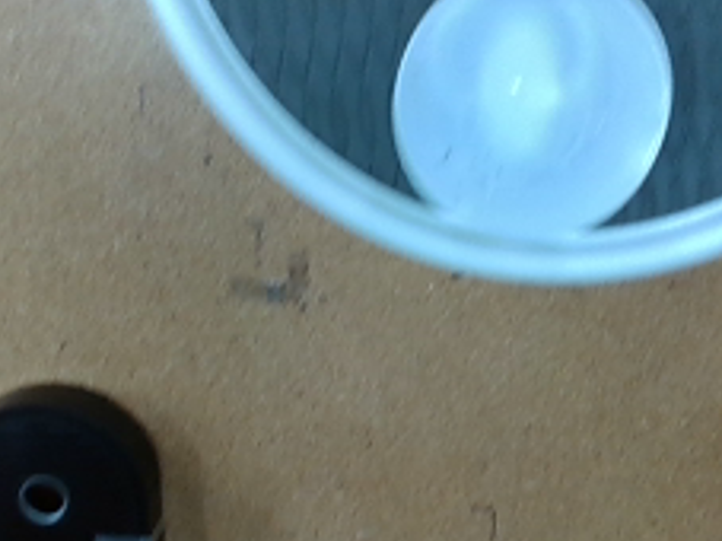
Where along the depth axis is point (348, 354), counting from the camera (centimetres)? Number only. 56.1
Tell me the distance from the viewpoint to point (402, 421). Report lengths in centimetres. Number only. 57.1
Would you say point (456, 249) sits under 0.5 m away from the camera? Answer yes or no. Yes.
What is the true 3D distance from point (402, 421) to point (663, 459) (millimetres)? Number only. 155
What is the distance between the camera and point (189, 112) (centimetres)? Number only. 52.4
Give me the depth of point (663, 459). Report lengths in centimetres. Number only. 56.6
